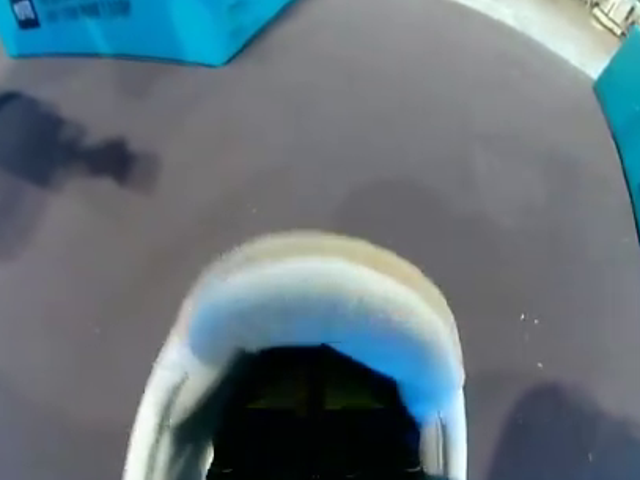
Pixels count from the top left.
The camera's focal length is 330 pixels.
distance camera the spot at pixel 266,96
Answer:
About 0.216 m from the camera.
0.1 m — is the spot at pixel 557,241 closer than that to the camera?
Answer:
no
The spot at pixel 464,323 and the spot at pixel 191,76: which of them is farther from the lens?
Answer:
I'd go with the spot at pixel 191,76.
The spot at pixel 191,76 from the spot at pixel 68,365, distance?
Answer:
roughly 0.217 m
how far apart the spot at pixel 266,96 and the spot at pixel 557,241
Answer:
Approximately 0.231 m.
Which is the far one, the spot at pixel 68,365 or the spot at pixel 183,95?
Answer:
The more distant is the spot at pixel 183,95.
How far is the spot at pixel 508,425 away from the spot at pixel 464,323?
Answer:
0.066 m or so.
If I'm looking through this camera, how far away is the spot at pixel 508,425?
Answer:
Maybe 0.138 m.
